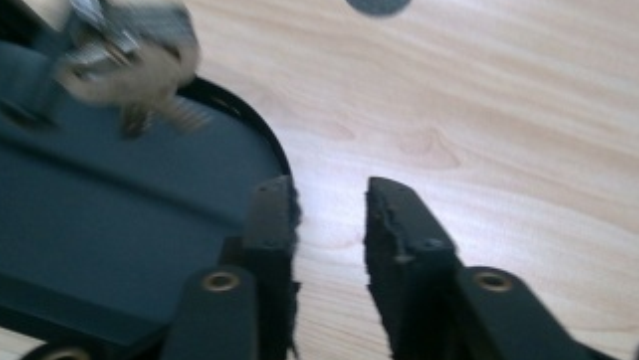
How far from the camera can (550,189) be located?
27.4 cm

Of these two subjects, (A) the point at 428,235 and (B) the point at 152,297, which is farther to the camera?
(B) the point at 152,297

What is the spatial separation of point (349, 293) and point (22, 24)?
8.42 inches

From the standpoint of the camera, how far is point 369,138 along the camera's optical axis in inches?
10.55

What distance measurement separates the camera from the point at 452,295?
0.073 metres

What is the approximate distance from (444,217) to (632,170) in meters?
0.127

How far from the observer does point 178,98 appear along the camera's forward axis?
25.7cm

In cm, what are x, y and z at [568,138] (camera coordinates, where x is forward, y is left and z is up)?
(28.2, -15.7, 2.6)

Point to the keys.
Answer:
(128, 58)

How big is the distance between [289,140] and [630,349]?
236 mm

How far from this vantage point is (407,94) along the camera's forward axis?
0.276m

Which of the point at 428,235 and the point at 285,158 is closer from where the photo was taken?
the point at 428,235

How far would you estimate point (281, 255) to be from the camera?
0.075 m

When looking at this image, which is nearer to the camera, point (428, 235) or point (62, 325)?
point (428, 235)

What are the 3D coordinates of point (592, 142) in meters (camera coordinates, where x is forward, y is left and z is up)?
(0.283, -0.173, 0.024)

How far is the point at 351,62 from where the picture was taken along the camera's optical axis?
0.276m

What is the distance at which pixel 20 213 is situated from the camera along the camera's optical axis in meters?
0.237

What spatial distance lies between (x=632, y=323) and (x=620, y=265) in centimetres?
3.4
